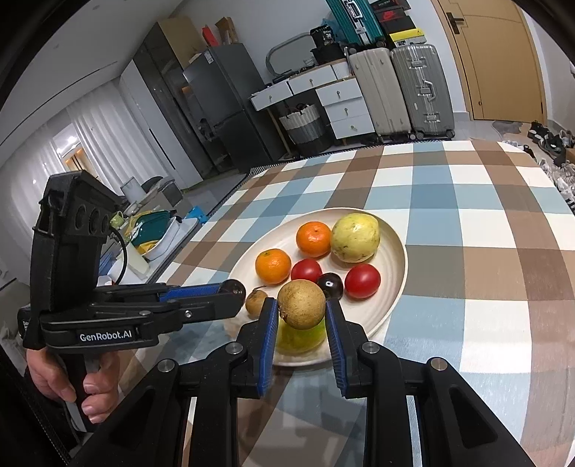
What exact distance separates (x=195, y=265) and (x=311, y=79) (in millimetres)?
2190

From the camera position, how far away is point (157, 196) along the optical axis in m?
1.453

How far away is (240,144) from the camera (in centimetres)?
275.9

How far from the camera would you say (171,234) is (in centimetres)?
88.9

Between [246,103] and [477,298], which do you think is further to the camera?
[246,103]

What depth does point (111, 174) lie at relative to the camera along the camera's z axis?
9.439 feet

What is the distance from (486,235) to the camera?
0.602 feet

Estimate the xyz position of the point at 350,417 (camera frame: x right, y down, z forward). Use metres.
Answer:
(0.046, 0.137, 0.124)

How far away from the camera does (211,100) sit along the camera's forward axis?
2439mm

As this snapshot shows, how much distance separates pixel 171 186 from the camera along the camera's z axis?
195.0 centimetres

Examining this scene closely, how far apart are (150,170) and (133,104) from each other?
4.332 ft

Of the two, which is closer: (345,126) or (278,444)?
(278,444)

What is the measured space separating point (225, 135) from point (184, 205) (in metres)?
1.352

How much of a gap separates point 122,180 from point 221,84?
232.1cm

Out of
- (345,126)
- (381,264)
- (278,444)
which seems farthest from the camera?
(345,126)

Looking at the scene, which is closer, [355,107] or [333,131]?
[355,107]

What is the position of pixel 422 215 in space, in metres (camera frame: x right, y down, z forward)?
(0.172, -0.026, 0.256)

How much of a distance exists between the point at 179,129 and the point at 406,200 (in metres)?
3.923

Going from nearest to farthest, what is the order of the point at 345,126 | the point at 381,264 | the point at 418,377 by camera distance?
the point at 418,377 < the point at 381,264 < the point at 345,126

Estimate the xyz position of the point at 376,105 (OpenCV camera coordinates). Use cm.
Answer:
(79.2, -119.1, 174.6)

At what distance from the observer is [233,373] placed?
0.219 ft

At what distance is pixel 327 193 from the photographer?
402 mm

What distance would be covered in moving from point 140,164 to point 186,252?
3866mm
